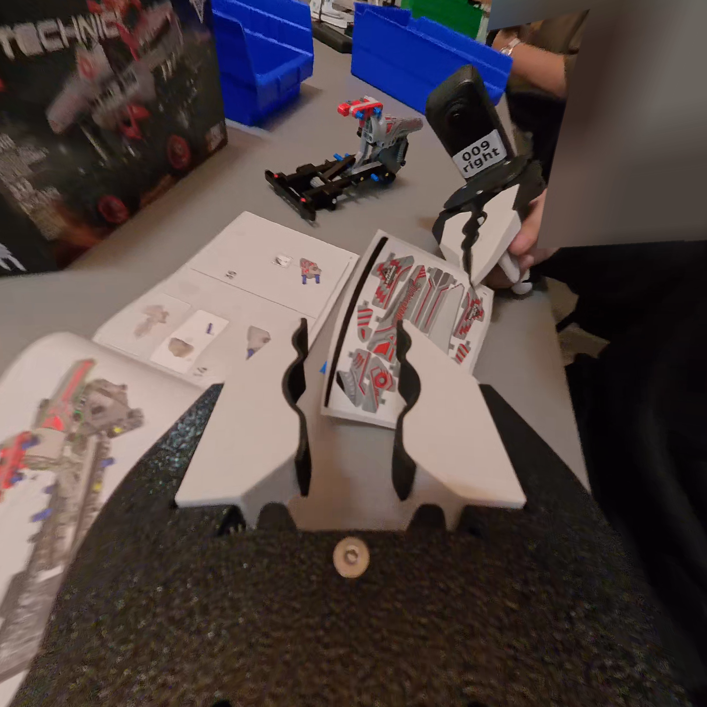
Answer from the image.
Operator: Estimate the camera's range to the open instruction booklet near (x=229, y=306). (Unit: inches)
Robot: I'd say 9.2 in.
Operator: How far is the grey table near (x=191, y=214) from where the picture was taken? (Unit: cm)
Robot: It's about 28.7 cm away.
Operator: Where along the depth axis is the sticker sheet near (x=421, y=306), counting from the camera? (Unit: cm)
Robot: Close to 18.9 cm.
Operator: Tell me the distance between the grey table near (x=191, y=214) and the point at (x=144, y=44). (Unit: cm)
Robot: Roughly 11.8 cm.
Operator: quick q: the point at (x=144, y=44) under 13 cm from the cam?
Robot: no
